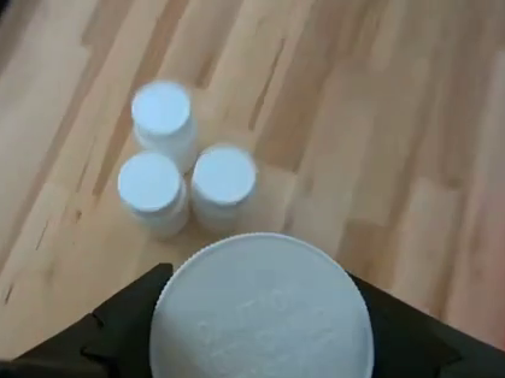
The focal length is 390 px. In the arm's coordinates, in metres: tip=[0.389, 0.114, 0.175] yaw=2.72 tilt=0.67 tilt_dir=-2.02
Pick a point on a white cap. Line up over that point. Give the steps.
White cap: at (260, 331)
Where the gripper would land: (255, 287)
Offset right in the image ~ -0.002 m
Offset up in the image ~ -0.013 m
Image right, in the arm's axes = (cos(yaw), sin(yaw)) = (cos(2.72), sin(2.72)) = (-0.912, 0.409)
Image up, in the arm's axes = (-sin(yaw), cos(yaw)) = (-0.409, -0.912)
Move = offset right * image right + offset up * image up = -0.002 * (-0.912, 0.409) + (-0.013) * (-0.409, -0.912) = (0.007, 0.011) m
Goal = tip + move = (0.389, 0.114) + (0.007, 0.011) = (0.396, 0.125) m
Distance to move = sqrt(0.007**2 + 0.011**2) = 0.013 m
Lined up before the move (within 0.02 m)? 0.013 < 0.02, so yes
